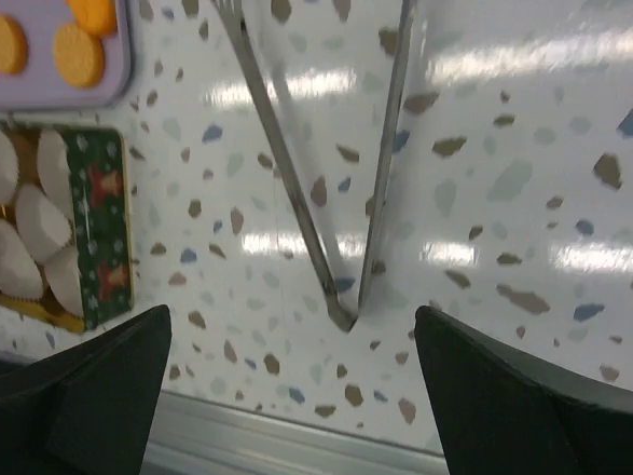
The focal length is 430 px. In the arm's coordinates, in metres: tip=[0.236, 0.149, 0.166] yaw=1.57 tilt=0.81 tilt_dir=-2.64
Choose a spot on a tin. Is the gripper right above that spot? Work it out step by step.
Tin: pixel (106, 216)
Spot straight below the gripper: (398, 252)
Error right in the picture ≈ -0.236 m
Error up in the picture ≈ 0.019 m
Picture right, in the arm's axes = (cos(yaw), sin(yaw)) = (cos(1.57), sin(1.57)) = (0.001, 1.000)
Picture up, in the arm's axes = (-sin(yaw), cos(yaw)) = (-1.000, 0.001)
Move = error right × picture right + error up × picture up = -0.236 × (0.001, 1.000) + 0.019 × (-1.000, 0.001) = (-0.019, -0.236) m
Target = tip + move = (0.236, 0.149) + (-0.019, -0.236) = (0.217, -0.087) m
Length of the move = √((-0.019)² + (-0.236)²) = 0.237 m
Lined up (within 0.02 m)? 0.237 ≥ 0.02, so no
